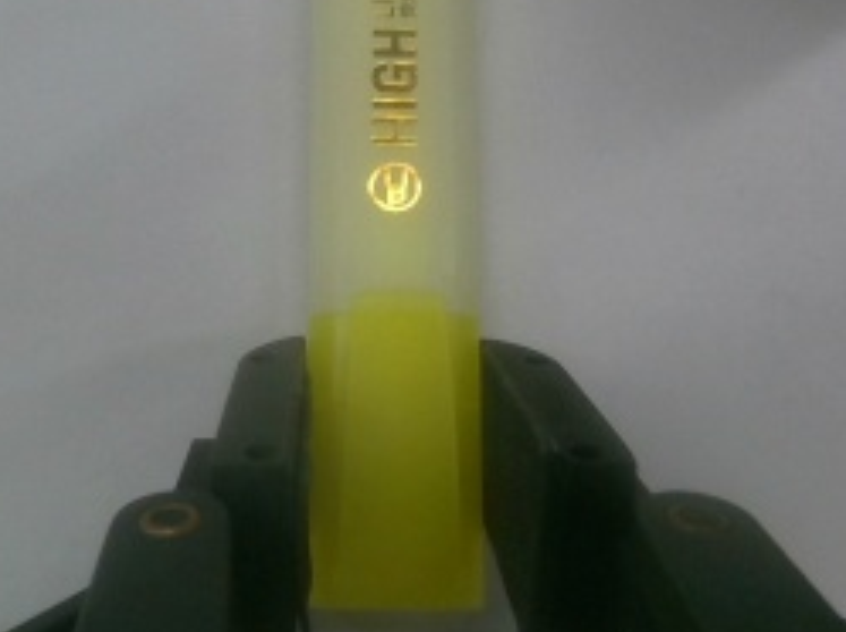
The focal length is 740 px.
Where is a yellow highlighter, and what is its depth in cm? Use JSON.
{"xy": [395, 504], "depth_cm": 8.2}
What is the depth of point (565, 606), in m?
0.074
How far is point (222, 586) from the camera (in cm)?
6.1
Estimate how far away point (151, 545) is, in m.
0.066
